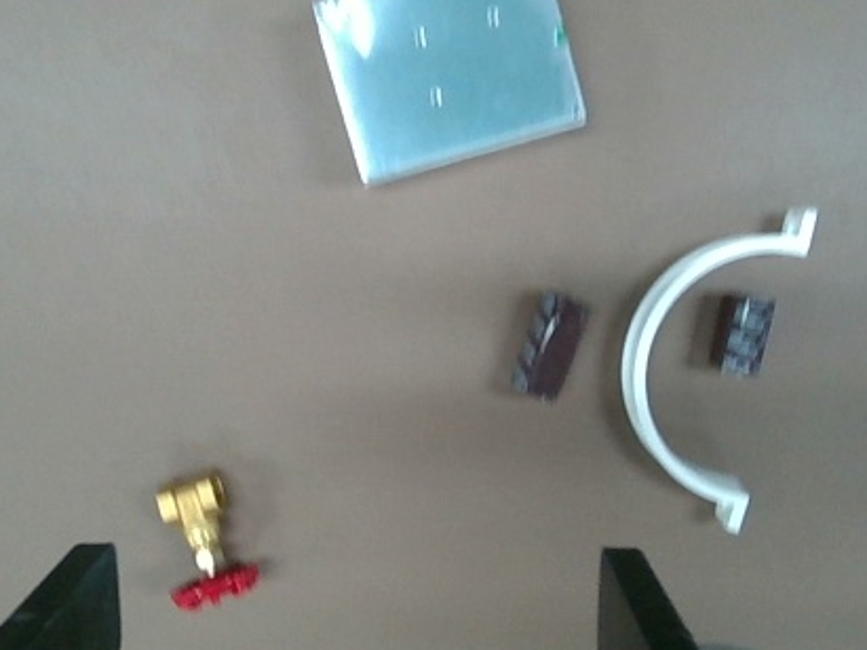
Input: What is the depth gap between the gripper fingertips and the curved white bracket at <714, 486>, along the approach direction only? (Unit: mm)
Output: About 327mm.
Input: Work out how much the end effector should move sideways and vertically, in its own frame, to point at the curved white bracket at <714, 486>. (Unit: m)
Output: It's 0.196m right and 0.091m down in the gripper's frame.
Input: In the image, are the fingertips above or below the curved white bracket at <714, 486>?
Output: The fingertips appear below the curved white bracket at <714, 486> in the image.
